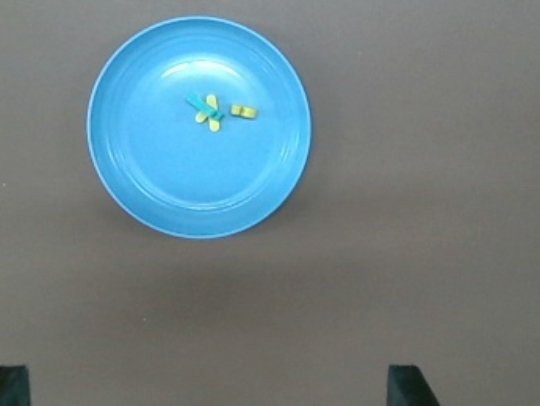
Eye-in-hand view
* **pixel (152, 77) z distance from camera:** 53.5 centimeters
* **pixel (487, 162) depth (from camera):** 57.3 centimeters
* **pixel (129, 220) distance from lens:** 57.3 centimeters
